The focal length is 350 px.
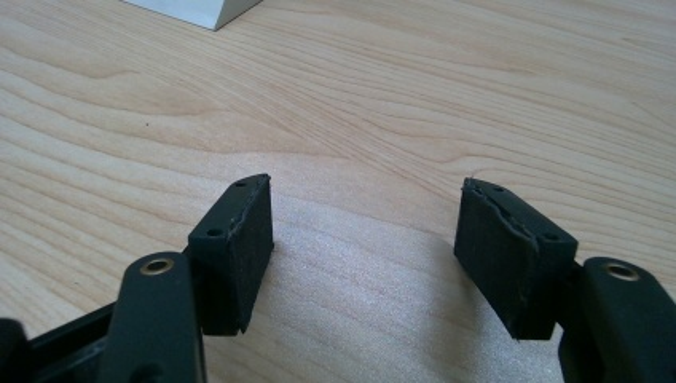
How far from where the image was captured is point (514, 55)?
17.7 centimetres

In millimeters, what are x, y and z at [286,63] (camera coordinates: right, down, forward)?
(-24, -61, 165)

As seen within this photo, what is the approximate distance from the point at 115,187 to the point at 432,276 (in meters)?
0.108

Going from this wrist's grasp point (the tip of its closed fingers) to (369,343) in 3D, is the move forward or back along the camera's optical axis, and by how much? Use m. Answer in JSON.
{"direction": "back", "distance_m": 0.023}

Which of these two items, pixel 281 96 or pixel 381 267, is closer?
pixel 381 267

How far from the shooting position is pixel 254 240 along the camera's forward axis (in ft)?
0.254

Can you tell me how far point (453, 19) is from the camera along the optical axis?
0.197 meters

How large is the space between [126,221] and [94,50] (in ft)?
0.360

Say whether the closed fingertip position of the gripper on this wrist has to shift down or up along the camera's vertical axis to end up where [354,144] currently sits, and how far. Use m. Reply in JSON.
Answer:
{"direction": "up", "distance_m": 0.025}

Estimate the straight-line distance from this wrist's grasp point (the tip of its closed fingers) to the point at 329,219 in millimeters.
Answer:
12

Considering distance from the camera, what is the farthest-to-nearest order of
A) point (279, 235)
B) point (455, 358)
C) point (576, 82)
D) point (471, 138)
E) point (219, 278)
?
point (576, 82)
point (471, 138)
point (279, 235)
point (455, 358)
point (219, 278)

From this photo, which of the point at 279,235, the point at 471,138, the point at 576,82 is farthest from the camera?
the point at 576,82

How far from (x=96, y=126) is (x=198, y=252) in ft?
0.345

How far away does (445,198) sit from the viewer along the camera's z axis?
0.119m

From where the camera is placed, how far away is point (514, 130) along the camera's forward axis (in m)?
0.142

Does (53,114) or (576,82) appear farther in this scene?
(576,82)

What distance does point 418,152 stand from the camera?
13.2cm

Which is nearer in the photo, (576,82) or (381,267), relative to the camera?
(381,267)

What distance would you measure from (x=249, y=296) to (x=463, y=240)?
5.9 cm

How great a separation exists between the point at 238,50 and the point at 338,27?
0.056 meters

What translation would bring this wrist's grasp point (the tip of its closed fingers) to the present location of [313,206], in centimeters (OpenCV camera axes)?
(-1.7, -0.1, 0.3)

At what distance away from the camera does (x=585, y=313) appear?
0.059 meters

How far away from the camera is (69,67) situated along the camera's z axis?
0.157 m

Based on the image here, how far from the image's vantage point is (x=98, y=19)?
18.4cm

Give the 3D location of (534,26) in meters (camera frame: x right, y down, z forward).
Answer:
(0.113, -0.095, 0.197)

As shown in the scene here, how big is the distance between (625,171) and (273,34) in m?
0.169

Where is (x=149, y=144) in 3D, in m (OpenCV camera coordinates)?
(-0.071, -0.018, 0.130)
